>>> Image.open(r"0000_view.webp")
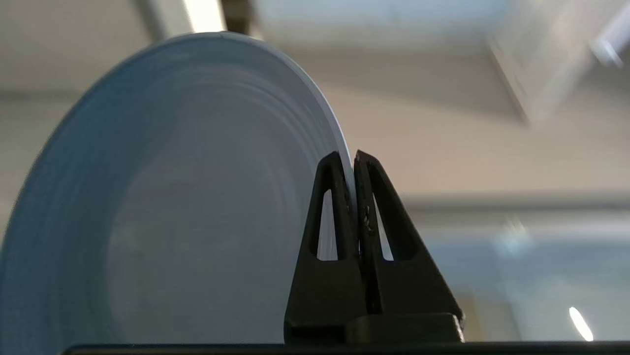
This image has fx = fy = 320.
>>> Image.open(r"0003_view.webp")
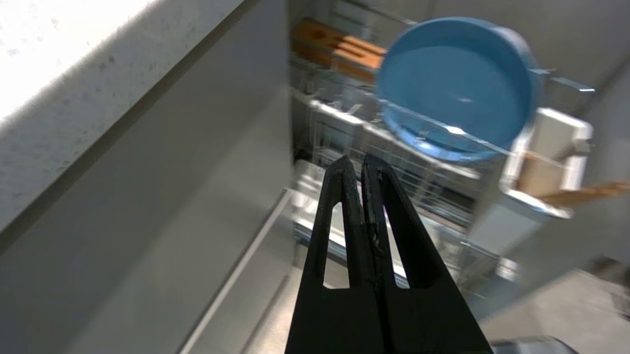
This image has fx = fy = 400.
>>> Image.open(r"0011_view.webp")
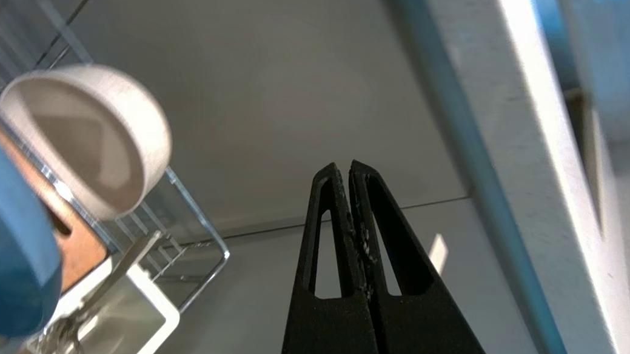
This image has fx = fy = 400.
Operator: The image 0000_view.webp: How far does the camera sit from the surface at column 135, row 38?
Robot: 40.2 cm
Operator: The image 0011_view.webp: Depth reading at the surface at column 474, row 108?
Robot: 27.7 cm
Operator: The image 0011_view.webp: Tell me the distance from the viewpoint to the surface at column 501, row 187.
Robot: 30.1 cm
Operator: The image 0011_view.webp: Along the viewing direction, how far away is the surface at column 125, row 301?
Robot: 31.1 cm
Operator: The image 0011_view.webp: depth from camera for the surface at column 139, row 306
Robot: 31.1 cm
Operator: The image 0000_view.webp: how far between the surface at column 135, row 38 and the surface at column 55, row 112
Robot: 18.8 cm
